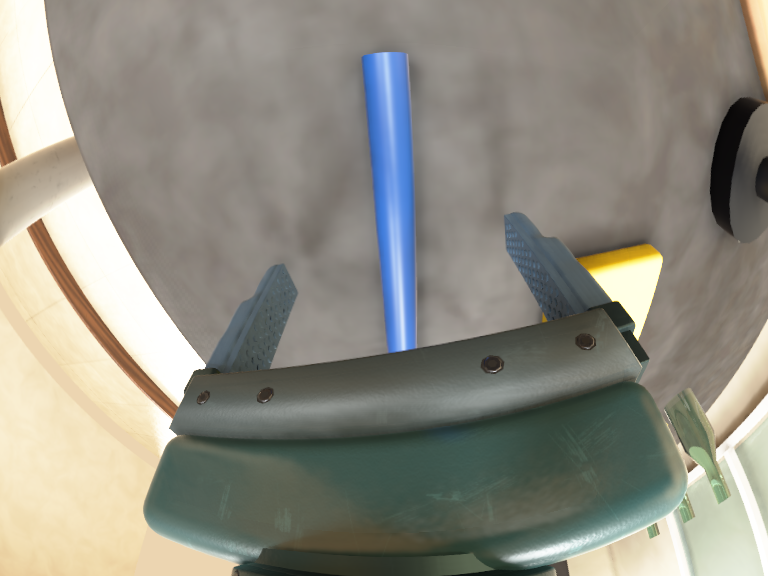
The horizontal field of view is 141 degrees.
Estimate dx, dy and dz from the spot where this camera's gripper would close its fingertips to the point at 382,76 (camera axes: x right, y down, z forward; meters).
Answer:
(-0.005, -0.069, -0.046)

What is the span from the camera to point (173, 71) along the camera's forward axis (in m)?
0.11

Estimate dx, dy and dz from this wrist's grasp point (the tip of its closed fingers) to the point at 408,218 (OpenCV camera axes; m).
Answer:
(0.007, -0.017, -0.006)

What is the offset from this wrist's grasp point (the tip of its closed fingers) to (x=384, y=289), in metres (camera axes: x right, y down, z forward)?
(-0.005, 0.017, 0.020)

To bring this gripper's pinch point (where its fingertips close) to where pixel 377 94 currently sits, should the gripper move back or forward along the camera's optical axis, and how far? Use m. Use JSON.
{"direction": "back", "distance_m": 0.041}

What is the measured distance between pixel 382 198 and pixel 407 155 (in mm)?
23

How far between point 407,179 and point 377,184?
0.01 metres

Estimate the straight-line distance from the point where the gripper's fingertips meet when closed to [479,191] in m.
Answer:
0.06

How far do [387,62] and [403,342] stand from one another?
152 millimetres

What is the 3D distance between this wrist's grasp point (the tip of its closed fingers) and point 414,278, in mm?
23

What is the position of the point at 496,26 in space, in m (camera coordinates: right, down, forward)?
(0.052, -0.122, 0.103)

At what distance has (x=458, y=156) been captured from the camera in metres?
0.14

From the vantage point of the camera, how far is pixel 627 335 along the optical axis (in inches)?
2.56

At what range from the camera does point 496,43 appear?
10.8 cm

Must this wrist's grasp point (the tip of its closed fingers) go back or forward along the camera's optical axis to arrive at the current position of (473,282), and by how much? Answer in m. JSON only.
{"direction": "forward", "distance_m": 0.035}

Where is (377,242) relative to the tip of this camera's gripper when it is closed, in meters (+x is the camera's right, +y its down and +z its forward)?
(-0.008, -0.009, 0.021)

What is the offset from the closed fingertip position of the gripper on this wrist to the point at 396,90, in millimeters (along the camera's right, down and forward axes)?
(0, -64, -42)

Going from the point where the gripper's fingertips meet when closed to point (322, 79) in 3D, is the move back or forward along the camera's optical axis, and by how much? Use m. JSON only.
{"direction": "back", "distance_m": 0.030}

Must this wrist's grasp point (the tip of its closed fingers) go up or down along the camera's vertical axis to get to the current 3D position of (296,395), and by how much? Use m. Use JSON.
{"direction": "down", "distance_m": 0.040}

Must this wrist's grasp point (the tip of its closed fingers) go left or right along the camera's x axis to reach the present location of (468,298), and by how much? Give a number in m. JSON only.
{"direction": "right", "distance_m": 0.049}
